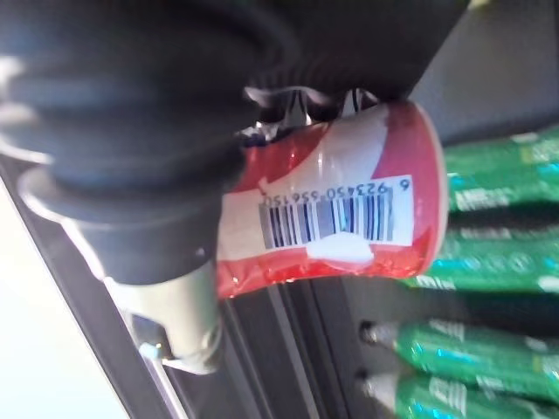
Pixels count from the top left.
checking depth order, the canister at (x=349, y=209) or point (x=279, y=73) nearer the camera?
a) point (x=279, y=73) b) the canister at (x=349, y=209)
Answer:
a
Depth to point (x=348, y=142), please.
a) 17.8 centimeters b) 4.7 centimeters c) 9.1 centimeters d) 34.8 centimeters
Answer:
c
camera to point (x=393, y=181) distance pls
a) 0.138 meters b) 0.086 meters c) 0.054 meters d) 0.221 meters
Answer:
b
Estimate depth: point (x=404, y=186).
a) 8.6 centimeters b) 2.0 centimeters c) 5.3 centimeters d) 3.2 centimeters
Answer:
a
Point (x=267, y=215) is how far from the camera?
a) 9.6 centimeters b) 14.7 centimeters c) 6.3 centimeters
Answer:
a
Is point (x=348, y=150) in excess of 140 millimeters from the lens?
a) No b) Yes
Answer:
a
